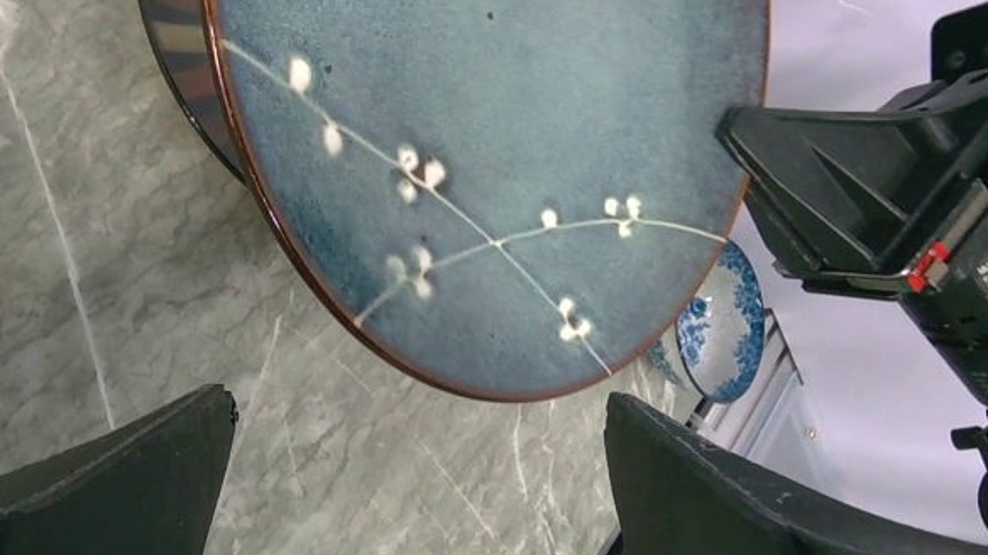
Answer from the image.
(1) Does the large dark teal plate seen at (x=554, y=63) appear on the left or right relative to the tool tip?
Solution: right
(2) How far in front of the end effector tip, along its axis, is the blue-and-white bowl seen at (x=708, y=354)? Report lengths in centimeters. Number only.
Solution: 22.9
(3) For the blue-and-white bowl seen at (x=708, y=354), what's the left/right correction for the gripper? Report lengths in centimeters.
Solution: right 20.6
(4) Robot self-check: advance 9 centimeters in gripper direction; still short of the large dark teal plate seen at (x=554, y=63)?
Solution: yes
